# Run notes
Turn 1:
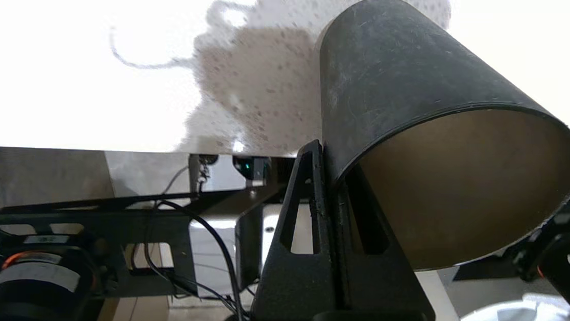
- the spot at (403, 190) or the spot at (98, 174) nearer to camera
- the spot at (403, 190)
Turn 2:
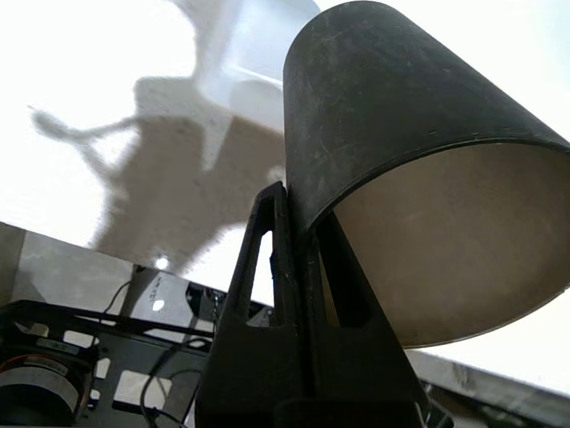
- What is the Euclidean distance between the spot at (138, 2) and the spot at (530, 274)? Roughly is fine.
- 24 cm
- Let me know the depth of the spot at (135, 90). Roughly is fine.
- 26 cm
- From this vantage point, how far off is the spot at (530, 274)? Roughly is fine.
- 14 cm
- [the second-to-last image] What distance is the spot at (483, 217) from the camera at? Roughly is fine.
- 13 cm
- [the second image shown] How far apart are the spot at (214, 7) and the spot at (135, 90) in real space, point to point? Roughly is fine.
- 7 cm
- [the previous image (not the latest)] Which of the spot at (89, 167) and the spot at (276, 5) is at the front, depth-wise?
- the spot at (276, 5)
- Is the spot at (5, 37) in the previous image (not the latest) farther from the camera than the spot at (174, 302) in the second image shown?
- no
